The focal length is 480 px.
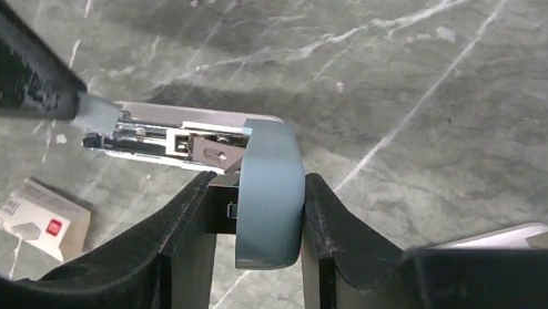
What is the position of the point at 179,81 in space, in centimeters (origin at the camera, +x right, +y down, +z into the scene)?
(-5.3, -4.1, 26.6)

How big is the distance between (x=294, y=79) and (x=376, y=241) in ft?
0.532

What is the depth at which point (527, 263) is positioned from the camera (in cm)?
3.4

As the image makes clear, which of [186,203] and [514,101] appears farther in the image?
[514,101]

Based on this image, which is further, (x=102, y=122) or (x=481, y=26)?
(x=481, y=26)

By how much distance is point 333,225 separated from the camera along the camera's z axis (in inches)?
3.85

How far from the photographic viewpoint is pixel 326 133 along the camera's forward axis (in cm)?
24.0

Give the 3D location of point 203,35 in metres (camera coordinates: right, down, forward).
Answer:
(-0.038, -0.065, 0.259)

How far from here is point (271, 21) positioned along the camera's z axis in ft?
0.801

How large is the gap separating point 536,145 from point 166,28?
0.196 m

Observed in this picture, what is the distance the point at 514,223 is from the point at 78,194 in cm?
24.2

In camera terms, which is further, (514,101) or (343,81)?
(343,81)

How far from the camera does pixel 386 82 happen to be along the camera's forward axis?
0.227 metres

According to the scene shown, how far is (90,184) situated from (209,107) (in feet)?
0.308

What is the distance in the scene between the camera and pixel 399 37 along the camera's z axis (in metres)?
0.223

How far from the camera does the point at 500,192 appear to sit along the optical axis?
215 mm

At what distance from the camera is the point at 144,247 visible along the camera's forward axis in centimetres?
8.7

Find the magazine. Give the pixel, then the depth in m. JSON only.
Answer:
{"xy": [171, 138], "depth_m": 0.212}
